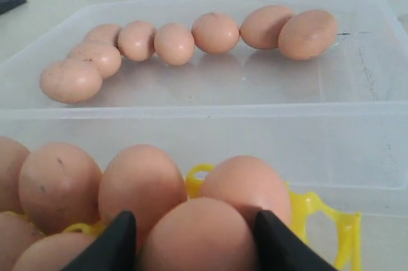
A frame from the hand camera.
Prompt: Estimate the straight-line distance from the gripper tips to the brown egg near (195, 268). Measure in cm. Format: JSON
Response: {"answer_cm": 3.0}

